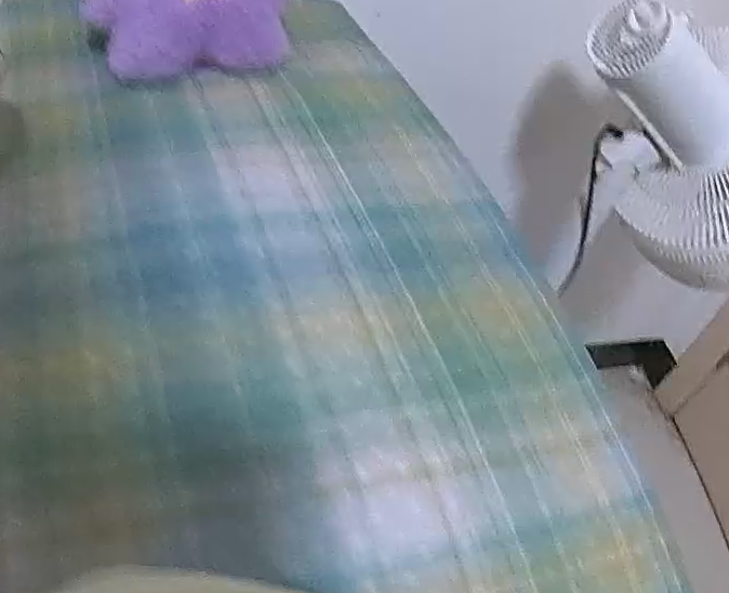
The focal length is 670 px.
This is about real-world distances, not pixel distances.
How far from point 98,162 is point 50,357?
0.14m

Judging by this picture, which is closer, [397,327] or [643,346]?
[397,327]

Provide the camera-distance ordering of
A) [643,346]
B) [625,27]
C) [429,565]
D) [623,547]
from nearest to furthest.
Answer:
[429,565] → [623,547] → [625,27] → [643,346]

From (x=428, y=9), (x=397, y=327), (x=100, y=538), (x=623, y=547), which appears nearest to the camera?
(x=100, y=538)

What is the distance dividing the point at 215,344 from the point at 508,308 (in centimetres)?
14.6

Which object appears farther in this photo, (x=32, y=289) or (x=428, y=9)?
(x=428, y=9)

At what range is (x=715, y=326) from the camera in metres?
1.18

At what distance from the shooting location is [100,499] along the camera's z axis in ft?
0.70

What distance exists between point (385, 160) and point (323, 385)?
0.555 feet

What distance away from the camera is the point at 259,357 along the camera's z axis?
0.894 ft

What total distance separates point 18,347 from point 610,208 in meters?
0.58

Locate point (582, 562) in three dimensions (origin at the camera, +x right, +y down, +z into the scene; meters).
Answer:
(0.093, 0.098, 0.245)

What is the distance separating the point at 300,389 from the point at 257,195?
12.1 centimetres

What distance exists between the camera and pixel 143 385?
25.1 cm

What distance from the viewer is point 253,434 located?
0.812 ft

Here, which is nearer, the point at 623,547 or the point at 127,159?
the point at 623,547

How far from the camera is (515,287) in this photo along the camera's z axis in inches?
13.37

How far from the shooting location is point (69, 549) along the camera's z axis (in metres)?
0.20

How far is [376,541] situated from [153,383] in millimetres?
107

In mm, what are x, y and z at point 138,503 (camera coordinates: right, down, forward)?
(-79, 73, 217)

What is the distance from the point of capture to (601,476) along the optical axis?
0.901 feet

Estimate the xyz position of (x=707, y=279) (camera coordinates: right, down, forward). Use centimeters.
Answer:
(33.9, -3.7, 59.4)

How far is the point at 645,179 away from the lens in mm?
627
